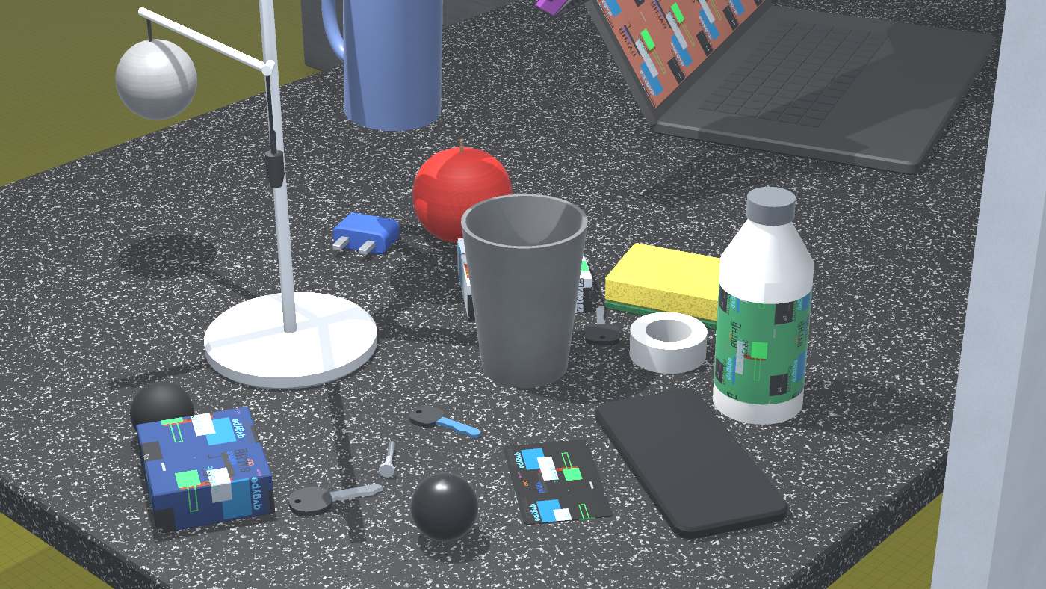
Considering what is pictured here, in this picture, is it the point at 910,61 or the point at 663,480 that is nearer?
the point at 663,480

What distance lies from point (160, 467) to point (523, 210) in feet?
1.003

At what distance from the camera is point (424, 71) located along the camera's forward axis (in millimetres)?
1194

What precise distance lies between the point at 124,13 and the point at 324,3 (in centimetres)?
275.4

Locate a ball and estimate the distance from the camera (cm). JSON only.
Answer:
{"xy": [156, 79], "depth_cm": 122.3}

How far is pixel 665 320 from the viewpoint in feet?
4.036

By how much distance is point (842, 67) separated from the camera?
5.533 ft

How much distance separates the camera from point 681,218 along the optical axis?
1.419 meters

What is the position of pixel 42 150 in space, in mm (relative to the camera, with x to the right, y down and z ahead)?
(-869, -260, 3191)

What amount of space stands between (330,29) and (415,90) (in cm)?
9.3

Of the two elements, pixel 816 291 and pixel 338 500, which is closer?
pixel 338 500

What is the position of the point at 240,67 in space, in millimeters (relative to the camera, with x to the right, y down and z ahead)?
(-570, -457, 3563)

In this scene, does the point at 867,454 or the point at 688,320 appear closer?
the point at 867,454

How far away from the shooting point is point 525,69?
1.720m

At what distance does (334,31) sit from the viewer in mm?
1245

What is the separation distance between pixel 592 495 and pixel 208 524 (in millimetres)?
231

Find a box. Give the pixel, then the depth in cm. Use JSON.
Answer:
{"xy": [205, 469], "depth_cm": 104.9}

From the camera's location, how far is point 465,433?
1133mm

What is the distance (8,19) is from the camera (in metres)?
3.828
